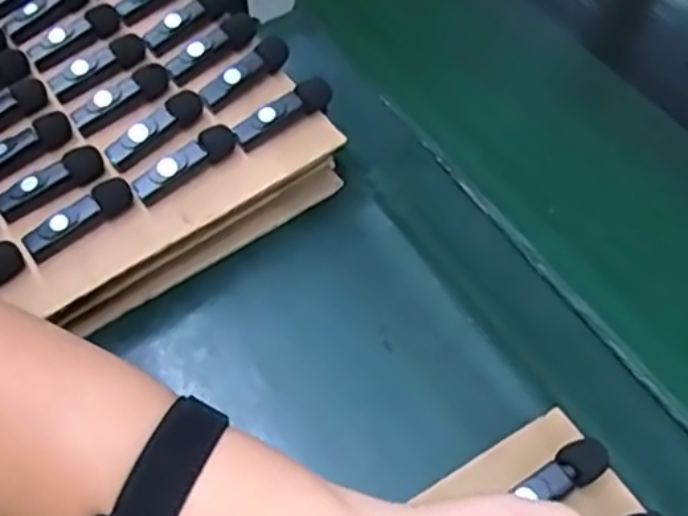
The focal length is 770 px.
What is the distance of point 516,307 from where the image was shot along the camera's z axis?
1.451ft

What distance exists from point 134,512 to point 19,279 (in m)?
0.203

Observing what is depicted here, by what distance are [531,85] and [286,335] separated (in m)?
0.320

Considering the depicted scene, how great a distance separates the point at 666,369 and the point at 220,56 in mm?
320

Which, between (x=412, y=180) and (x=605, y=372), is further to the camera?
(x=412, y=180)

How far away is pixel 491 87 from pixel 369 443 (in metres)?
0.341

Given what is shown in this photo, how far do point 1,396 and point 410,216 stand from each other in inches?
10.85

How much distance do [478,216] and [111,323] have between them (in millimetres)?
231

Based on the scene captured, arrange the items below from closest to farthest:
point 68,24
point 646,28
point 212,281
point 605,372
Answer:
1. point 605,372
2. point 212,281
3. point 68,24
4. point 646,28

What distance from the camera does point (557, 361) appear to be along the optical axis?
424 millimetres

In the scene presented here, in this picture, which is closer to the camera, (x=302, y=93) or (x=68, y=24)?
(x=302, y=93)

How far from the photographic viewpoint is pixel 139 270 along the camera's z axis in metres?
0.432

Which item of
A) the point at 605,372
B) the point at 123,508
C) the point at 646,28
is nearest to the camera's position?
the point at 123,508

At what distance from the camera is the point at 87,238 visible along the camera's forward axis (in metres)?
0.426

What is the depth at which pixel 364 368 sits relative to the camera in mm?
425

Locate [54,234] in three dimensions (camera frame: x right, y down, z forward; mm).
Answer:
(-160, -13, 417)

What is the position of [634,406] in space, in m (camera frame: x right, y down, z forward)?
(0.152, 0.078, 0.408)

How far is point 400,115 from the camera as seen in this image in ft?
1.776

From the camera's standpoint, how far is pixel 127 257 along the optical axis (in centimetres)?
42.1

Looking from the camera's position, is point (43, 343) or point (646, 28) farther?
point (646, 28)

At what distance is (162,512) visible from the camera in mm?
263

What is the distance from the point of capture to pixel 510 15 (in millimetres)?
611

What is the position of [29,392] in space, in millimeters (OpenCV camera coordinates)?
(-111, 48, 267)
